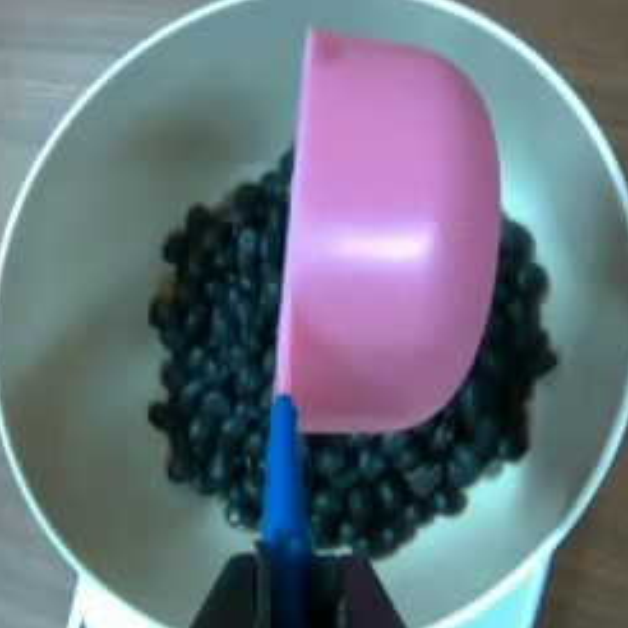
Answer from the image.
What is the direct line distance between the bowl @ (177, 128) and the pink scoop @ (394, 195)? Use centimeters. The 3D distance between the bowl @ (177, 128) and the pink scoop @ (394, 195) comes to 14 cm.
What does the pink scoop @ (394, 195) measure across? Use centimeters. The width of the pink scoop @ (394, 195) is 3 cm.
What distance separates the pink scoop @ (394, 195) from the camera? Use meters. The camera is separated from the pink scoop @ (394, 195) by 0.13 m.
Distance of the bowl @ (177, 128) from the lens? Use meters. The depth of the bowl @ (177, 128) is 0.25 m.
